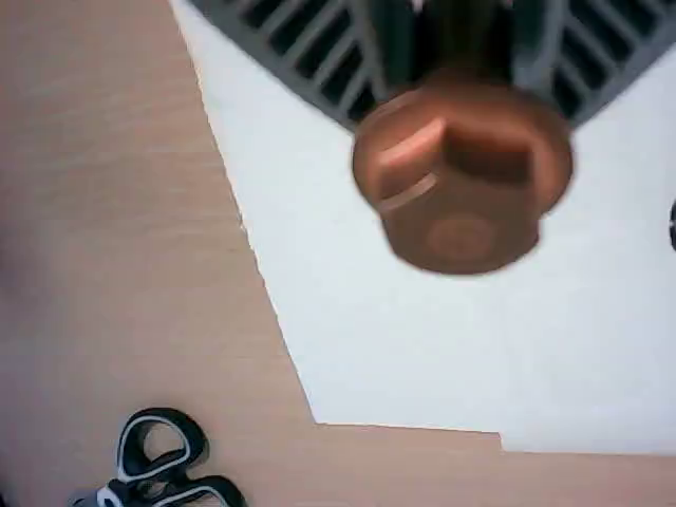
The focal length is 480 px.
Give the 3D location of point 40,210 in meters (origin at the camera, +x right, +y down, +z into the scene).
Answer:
(-0.155, -0.020, 0.262)

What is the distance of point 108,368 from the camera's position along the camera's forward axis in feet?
0.870

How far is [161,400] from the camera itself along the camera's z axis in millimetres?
269

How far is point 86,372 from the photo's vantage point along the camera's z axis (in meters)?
0.262

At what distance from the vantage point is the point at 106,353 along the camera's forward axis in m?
0.266

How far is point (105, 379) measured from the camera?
0.264m

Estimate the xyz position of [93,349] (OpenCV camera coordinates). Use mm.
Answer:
(-128, 56, 264)

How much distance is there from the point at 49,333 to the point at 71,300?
2.0 centimetres

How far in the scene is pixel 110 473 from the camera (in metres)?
0.254

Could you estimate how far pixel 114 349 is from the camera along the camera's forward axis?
266mm

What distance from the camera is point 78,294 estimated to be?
265 millimetres

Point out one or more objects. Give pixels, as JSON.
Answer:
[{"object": "bolt", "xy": [462, 174]}]
